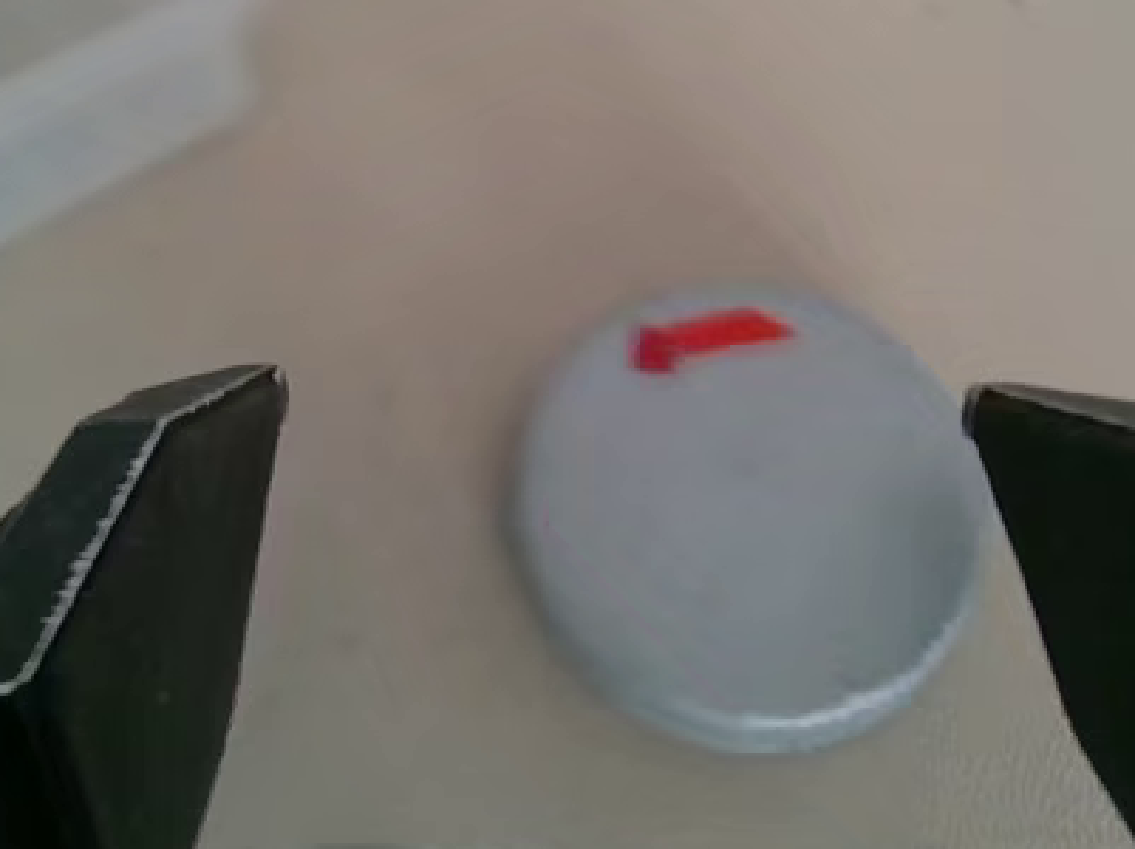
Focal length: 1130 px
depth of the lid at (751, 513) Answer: 124 mm.
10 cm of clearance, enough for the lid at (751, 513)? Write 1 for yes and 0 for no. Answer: 1
